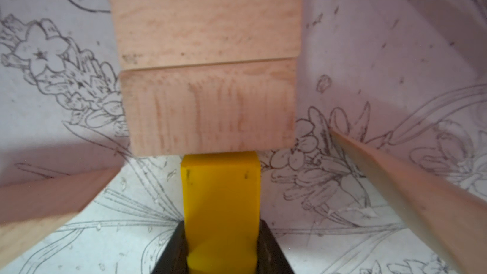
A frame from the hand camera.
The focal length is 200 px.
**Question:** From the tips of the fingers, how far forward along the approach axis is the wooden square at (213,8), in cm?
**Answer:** Around 0.7 cm forward.

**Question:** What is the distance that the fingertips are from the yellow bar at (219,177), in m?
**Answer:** Approximately 0.037 m.

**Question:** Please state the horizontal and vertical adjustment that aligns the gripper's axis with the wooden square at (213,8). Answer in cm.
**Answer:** Move the gripper 0.3 cm left and 8.8 cm up.

